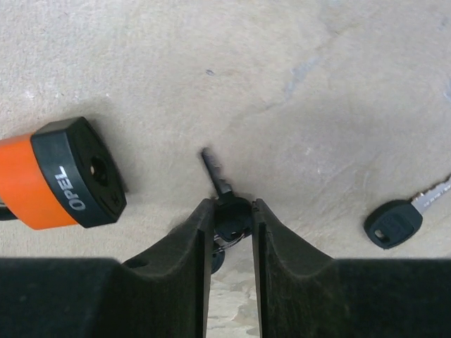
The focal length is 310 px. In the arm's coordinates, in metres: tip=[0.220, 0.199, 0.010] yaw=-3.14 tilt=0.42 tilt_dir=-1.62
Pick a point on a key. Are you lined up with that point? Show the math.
Key: at (216, 174)
Going straight down, the gripper lands at: (232, 205)
Gap right in the image ~ -0.008 m
Gap up in the image ~ 0.014 m
Image right, in the arm's axes = (cos(yaw), sin(yaw)) = (cos(-3.14), sin(-3.14)) = (-1.000, -0.002)
Image up, in the arm's axes = (-sin(yaw), cos(yaw)) = (0.002, -1.000)
Move = gap right * image right + gap up * image up = -0.008 * (-1.000, -0.002) + 0.014 * (0.002, -1.000) = (0.008, -0.014) m
New position = tip + move = (0.220, 0.199) + (0.008, -0.014) = (0.228, 0.185) m
Distance to move = sqrt(0.008**2 + (-0.014)**2) = 0.016 m
Lined up (within 0.02 m)? 0.016 < 0.02, so yes
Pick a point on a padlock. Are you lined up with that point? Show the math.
Padlock: at (48, 181)
Going straight down, the gripper lands at: (232, 205)
Gap right in the image ~ -0.071 m
Gap up in the image ~ 0.026 m
Image right, in the arm's axes = (cos(yaw), sin(yaw)) = (cos(-3.14), sin(-3.14)) = (-1.000, -0.002)
Image up, in the arm's axes = (-sin(yaw), cos(yaw)) = (0.002, -1.000)
Move = gap right * image right + gap up * image up = -0.071 * (-1.000, -0.002) + 0.026 * (0.002, -1.000) = (0.071, -0.026) m
New position = tip + move = (0.220, 0.199) + (0.071, -0.026) = (0.291, 0.173) m
Distance to move = sqrt(0.071**2 + (-0.026)**2) = 0.076 m
Lined up (within 0.02 m)? 0.076 >= 0.02, so no
